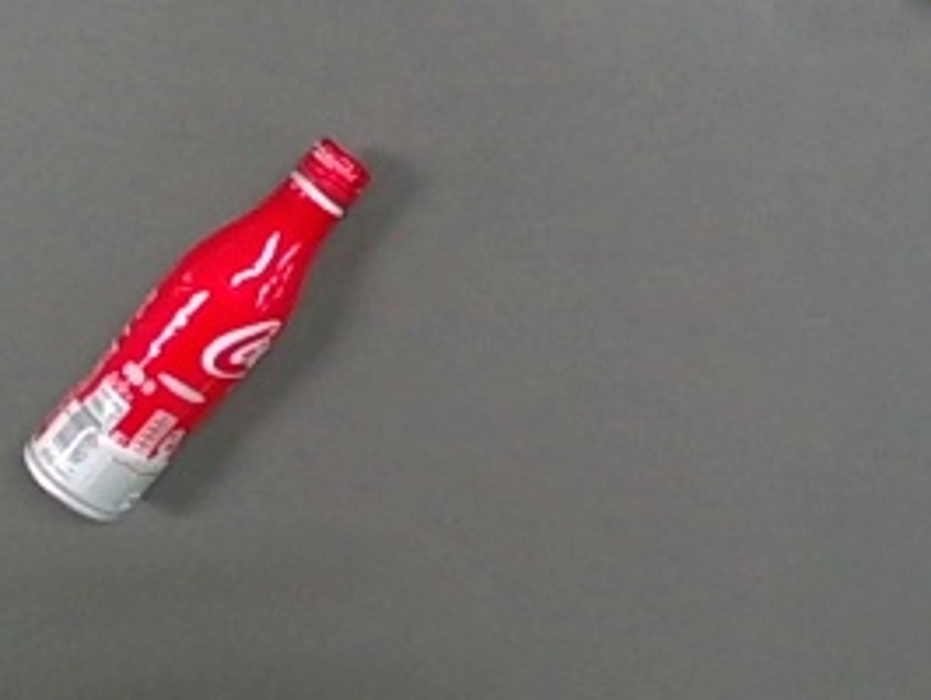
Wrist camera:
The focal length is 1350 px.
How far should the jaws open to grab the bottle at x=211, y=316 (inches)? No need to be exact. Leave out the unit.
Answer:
2
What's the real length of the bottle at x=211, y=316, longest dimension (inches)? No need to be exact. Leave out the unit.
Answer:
7
